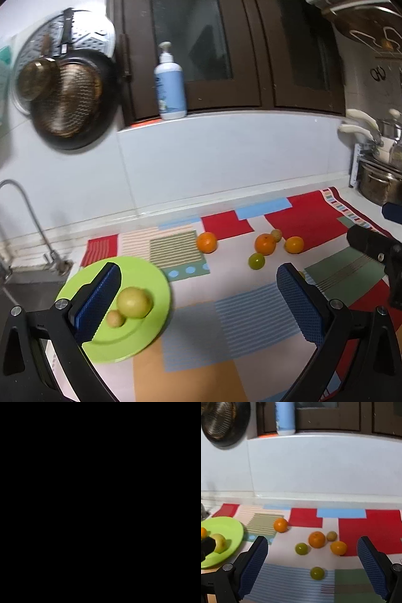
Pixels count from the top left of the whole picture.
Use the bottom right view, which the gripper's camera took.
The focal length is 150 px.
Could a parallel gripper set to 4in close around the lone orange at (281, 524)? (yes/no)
Yes.
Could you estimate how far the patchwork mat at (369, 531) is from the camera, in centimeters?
Roughly 38.1cm.
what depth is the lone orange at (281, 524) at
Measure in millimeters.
Roughly 378mm.
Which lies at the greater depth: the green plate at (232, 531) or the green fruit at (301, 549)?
The green plate.
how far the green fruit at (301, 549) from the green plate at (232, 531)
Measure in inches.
Roughly 8.5in.
